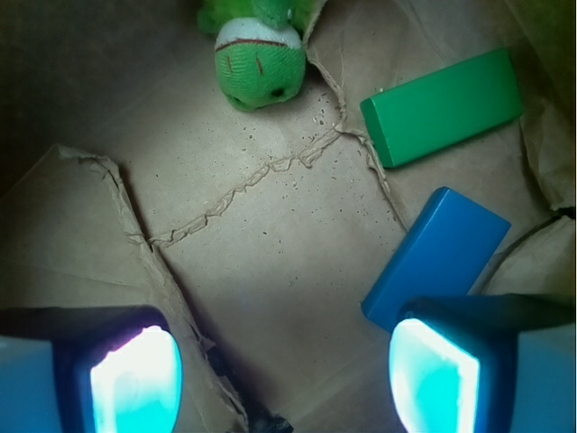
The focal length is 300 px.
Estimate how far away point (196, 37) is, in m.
0.149
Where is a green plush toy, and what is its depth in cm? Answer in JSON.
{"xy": [261, 56], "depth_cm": 11.5}
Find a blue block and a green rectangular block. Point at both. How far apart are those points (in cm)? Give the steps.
Blue block: at (439, 254), depth ≈ 13.0 cm
Green rectangular block: at (444, 107), depth ≈ 12.8 cm
Difference in the image plane ≈ 6.6 cm
Depth difference = 13.0 - 12.8 = 0.2 cm
Distance = √(difference in the image plane² + depth difference²) = √(6.6² + 0.2²) = 6.6 cm
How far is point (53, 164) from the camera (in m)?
0.150
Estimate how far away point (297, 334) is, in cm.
14.4
